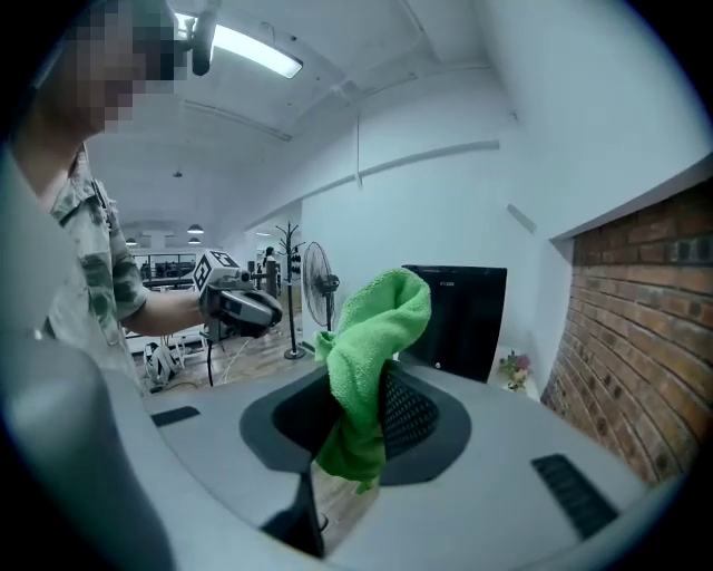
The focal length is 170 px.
(1) From the camera, how far is the spot at column 247, row 316? Tell me briefly.
Solution: Maybe 215mm.
(2) Compute the depth of the spot at column 400, row 218 in camera coordinates. Tell me briefly.
Solution: Roughly 1338mm.
(3) Depth-wise, the spot at column 355, row 255 or the spot at column 373, row 346: which comes first? Tell me briefly.
Solution: The spot at column 373, row 346 is the nearer one.
(4) When you look at this photo, can you tell me which of the two, the spot at column 432, row 148 or the spot at column 232, row 180, is positioned farther away from the camera that took it? Tell me briefly.
Solution: The spot at column 232, row 180.
